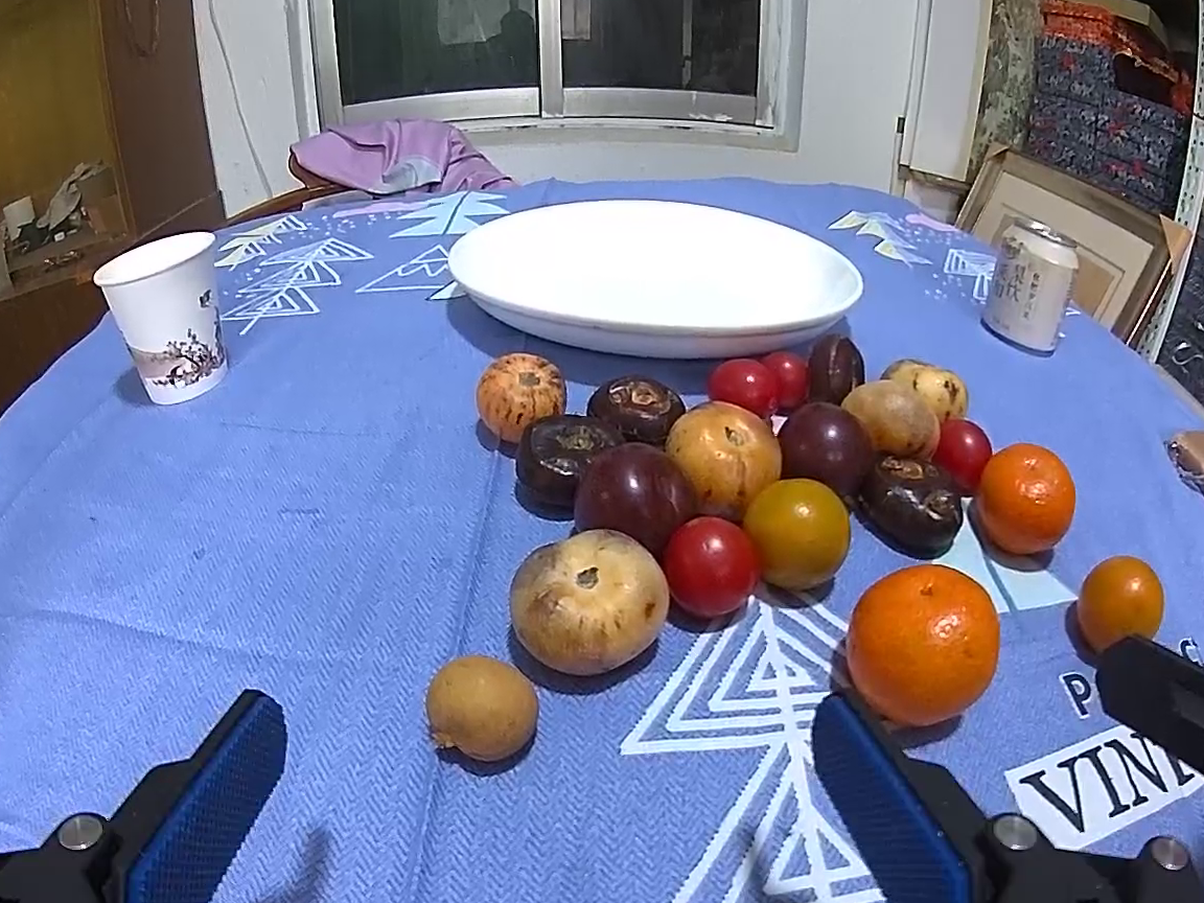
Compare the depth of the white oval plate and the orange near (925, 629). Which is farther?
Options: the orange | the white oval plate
the white oval plate
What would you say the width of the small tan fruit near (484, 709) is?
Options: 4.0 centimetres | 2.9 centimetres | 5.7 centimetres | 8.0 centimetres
2.9 centimetres
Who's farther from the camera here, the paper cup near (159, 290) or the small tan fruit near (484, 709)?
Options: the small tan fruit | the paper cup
the paper cup
